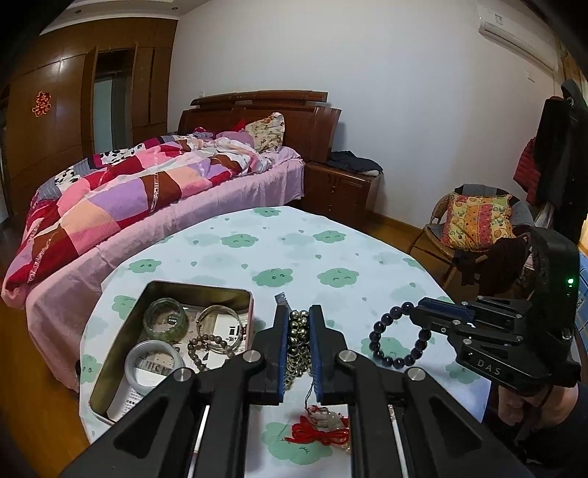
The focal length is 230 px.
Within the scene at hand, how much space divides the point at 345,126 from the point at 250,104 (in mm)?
968

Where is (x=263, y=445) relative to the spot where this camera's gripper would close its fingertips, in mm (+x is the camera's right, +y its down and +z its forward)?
(-31, 146, 24)

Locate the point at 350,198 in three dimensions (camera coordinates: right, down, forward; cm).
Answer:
(39.3, -40.5, 158.7)

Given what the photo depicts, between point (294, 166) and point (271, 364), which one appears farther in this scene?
point (294, 166)

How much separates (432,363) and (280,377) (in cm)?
26.5

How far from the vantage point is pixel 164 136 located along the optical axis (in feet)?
6.157

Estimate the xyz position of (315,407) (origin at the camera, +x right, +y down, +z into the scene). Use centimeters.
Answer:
(1.9, 15.9, 19.4)

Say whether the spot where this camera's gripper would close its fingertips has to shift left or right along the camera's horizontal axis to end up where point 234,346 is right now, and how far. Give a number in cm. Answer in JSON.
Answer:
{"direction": "left", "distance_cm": 7.2}

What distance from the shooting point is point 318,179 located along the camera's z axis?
165.2cm

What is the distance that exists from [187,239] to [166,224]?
1.704ft

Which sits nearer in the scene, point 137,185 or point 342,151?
point 137,185

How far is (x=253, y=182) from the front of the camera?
4.148 feet

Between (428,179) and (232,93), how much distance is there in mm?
2115

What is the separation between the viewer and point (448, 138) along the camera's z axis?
1.307m

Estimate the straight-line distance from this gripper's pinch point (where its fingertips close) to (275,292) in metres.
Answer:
0.208

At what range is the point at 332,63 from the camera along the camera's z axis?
1.423 m

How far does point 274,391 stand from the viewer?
0.066 meters

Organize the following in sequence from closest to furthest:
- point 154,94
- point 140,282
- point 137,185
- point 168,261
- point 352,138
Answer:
1. point 140,282
2. point 168,261
3. point 137,185
4. point 352,138
5. point 154,94

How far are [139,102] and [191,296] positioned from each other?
347.3cm

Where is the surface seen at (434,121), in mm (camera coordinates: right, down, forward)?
(1085, -1034, 1302)

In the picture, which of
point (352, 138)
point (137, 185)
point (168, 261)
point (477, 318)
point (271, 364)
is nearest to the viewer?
point (271, 364)

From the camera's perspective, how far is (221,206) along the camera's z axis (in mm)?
1062

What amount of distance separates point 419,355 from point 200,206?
3.315ft

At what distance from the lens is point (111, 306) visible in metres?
0.247

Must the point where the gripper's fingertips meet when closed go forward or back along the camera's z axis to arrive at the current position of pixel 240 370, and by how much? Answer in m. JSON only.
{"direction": "back", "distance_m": 0.061}

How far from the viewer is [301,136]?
1669 mm

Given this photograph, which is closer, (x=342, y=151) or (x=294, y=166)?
(x=294, y=166)
